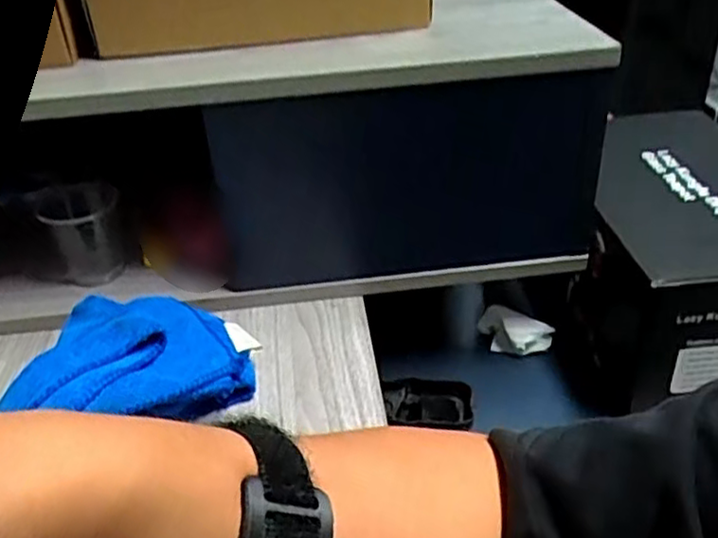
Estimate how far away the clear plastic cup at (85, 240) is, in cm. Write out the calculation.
Endpoints: (80, 182), (80, 286)
True size ≈ 9.1 cm
Size in the image = 286 - 182 = 104 px
Focal length ≈ 700 px
Distance = focal length · true size / size in the image = 700 · 9.1 / 104 = 61.2 cm
